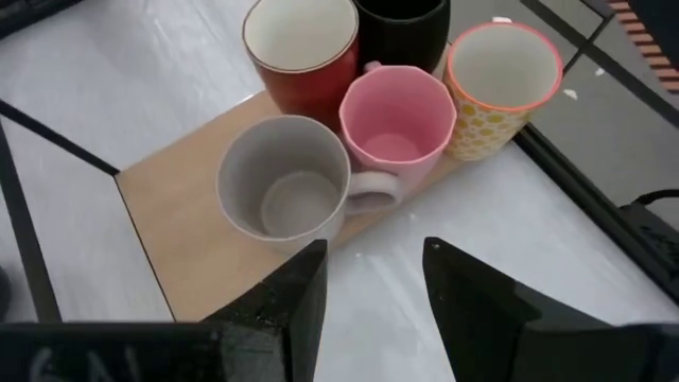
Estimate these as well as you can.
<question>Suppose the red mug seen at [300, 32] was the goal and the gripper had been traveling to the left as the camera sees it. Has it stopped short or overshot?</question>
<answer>stopped short</answer>
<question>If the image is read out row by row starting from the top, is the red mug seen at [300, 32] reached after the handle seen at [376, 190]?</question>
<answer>no</answer>
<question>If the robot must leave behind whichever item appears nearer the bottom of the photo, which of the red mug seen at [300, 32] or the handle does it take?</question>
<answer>the red mug</answer>
